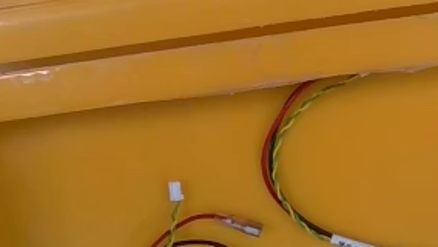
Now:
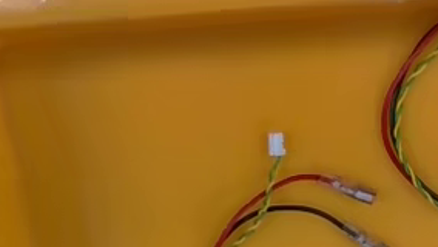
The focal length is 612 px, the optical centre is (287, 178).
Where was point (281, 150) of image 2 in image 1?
[180, 196]
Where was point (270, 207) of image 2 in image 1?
[175, 243]
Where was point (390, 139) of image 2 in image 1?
[270, 181]
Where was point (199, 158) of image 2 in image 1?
[114, 205]
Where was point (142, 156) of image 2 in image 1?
[67, 206]
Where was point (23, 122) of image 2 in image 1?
out of view
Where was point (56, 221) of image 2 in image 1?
out of view
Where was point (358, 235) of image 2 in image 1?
out of view
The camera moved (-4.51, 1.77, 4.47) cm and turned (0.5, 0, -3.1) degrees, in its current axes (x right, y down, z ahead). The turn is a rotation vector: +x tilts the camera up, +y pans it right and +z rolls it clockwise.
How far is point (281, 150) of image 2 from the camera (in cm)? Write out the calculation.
In image 1: (180, 196)
Lens distortion: small
Without the rotation = (180, 196) rotated by (-0.5, 0, 3.1) degrees = (179, 196)
Shift in x = 179 - 281 = -102 px
Pixels from centre = 179 - 287 = -108 px
Depth = (focal length * move right - pixels from centre * move ahead) / shift = (612 * (-4.51) - (-108) * 4.47) / (-102) = (-2760.12 - (-482.76)) / (-102) = -2277.36 / (-102) = 22.3 cm
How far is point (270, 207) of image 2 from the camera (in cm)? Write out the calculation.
In image 1: (175, 243)
Lens distortion: small
Without the rotation = (175, 243) rotated by (-0.5, 0, 3.1) degrees = (171, 242)
Shift in x = 171 - 270 = -99 px
Pixels from centre = 171 - 287 = -116 px
Depth = (focal length * move right - pixels from centre * move ahead) / shift = (612 * (-4.51) - (-116) * 4.47) / (-99) = (-2760.12 - (-518.52)) / (-99) = -2241.6 / (-99) = 22.6 cm
